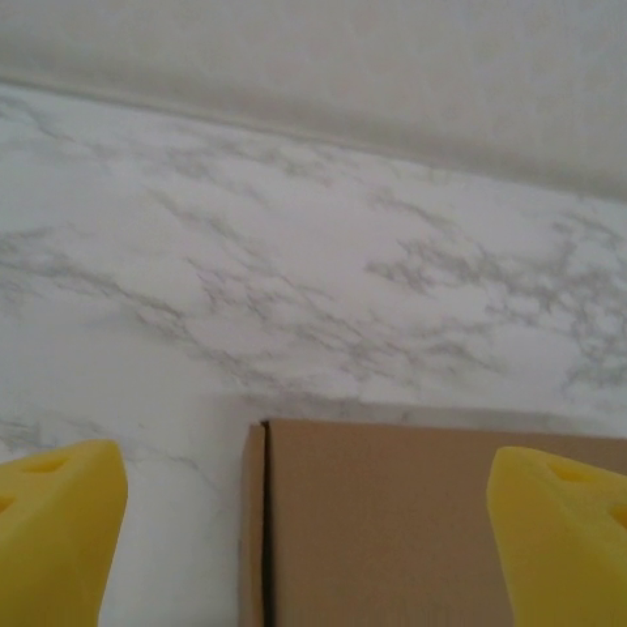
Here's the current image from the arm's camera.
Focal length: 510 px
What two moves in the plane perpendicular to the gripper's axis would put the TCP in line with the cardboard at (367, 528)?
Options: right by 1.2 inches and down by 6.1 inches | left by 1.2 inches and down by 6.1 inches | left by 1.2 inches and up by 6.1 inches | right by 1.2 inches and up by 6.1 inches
right by 1.2 inches and down by 6.1 inches
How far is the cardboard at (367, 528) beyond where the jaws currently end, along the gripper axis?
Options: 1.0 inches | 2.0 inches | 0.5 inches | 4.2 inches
4.2 inches
